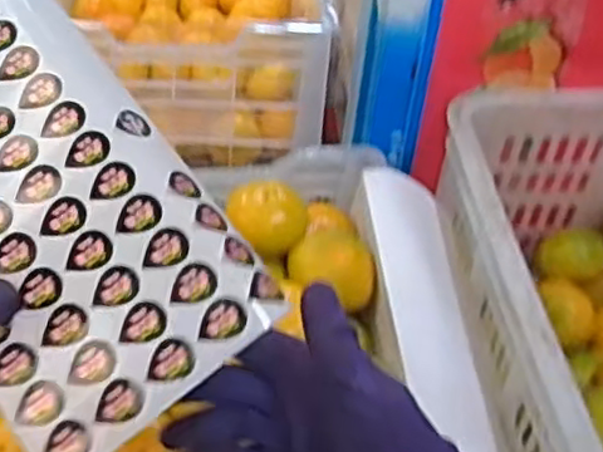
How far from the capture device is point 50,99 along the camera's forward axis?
0.361 m

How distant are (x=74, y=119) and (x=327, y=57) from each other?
1.664 feet

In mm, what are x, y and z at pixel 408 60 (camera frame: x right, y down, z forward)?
(90, -148, 726)

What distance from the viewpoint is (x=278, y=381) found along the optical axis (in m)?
0.454

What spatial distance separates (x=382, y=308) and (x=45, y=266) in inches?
13.57

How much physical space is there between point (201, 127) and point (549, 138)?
1.183 ft

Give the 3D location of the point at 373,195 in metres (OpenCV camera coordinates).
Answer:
(0.053, -0.026, 0.662)

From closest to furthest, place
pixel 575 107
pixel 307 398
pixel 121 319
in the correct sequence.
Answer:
pixel 121 319 → pixel 307 398 → pixel 575 107

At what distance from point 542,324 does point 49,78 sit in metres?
0.370

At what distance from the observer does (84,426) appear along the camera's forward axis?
1.085ft

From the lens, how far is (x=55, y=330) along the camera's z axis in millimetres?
337

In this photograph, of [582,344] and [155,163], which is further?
[582,344]

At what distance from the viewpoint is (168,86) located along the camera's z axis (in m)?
0.845

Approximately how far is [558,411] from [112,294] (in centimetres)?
31.7

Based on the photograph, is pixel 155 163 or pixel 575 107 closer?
pixel 155 163

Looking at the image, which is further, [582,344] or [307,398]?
[582,344]

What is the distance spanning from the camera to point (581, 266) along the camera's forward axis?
2.731 ft

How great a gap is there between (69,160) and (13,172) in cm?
2.7

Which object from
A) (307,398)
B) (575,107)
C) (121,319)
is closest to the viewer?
(121,319)

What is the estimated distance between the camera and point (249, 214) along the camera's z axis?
0.662 meters

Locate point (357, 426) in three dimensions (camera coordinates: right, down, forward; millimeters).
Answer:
(23, 96, 408)

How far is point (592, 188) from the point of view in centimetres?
84.0

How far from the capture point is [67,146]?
14.02 inches
